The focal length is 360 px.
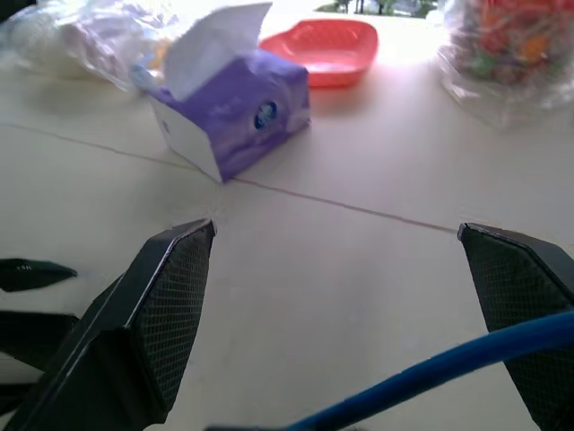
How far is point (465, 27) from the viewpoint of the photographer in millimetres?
373

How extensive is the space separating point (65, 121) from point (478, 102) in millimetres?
497

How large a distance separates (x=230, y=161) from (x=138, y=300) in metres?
0.277

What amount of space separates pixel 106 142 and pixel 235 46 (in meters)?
0.193

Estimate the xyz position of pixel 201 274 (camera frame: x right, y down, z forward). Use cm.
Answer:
(-2.1, 1.5, 9.1)

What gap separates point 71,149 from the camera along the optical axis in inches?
16.04

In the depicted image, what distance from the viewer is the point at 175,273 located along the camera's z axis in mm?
73

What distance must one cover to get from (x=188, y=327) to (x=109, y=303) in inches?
0.86

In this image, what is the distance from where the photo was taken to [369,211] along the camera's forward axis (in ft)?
0.972

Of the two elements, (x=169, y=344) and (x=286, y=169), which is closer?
(x=169, y=344)

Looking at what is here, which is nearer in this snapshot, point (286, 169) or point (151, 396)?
point (151, 396)

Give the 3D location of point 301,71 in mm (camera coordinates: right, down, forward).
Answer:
(19, -139, 340)

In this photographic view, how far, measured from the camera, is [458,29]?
38.2 cm

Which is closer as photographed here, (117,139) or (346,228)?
(346,228)

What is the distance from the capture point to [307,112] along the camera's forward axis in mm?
378

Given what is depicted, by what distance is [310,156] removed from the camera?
356mm

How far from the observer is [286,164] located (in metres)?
0.350

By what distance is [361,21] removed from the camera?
19.22 inches

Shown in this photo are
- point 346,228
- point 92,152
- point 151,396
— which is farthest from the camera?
point 92,152

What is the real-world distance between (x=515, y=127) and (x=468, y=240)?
32.9 centimetres

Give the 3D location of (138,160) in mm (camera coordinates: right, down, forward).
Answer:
(-154, -59, 377)

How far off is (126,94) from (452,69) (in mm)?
421

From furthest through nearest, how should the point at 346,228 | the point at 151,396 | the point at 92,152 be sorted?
the point at 92,152 → the point at 346,228 → the point at 151,396
